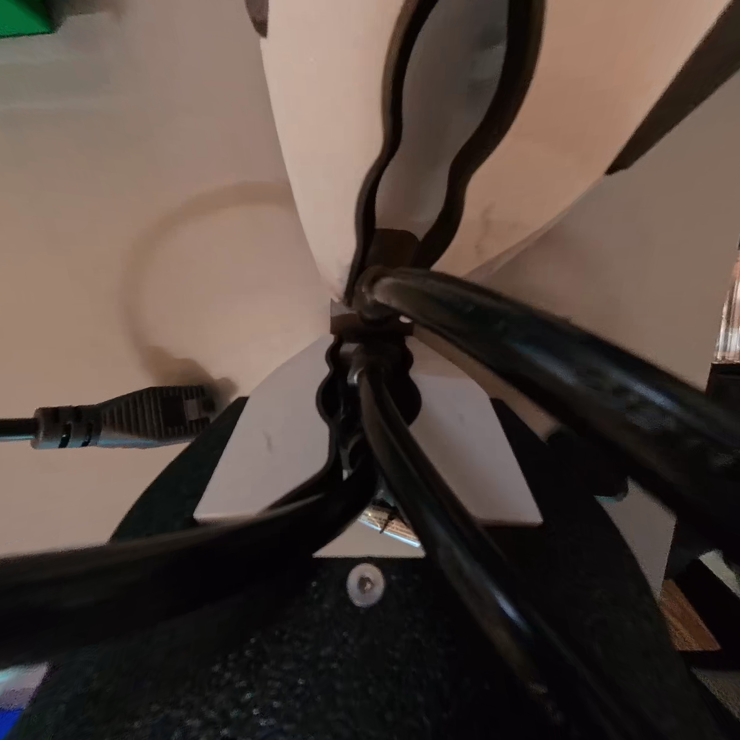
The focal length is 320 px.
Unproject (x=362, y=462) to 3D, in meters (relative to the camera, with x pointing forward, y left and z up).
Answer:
(0.079, 0.002, -0.023)

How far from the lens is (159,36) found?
0.131 m

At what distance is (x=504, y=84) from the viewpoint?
0.061 meters

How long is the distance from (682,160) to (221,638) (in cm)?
23.4

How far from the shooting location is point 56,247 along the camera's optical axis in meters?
0.155

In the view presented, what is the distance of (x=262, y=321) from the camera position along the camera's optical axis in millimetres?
168

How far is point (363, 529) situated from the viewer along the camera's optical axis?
20.8 centimetres

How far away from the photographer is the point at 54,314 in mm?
165

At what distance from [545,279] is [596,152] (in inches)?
4.53

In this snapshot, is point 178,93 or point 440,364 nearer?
point 440,364

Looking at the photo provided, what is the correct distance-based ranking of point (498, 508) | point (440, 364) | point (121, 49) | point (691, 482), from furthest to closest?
point (121, 49) → point (440, 364) → point (498, 508) → point (691, 482)

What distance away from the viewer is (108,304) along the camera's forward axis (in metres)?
0.164

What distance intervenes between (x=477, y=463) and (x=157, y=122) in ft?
0.625

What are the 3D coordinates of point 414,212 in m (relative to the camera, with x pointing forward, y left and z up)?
(0.152, -0.022, 0.076)

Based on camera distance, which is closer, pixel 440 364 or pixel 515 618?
pixel 515 618

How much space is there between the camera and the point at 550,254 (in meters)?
0.158

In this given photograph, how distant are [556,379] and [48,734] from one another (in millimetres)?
74

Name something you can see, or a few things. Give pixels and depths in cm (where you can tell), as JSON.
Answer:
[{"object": "small black block", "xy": [370, 320]}, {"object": "beige table", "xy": [93, 195], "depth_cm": 14.8}]
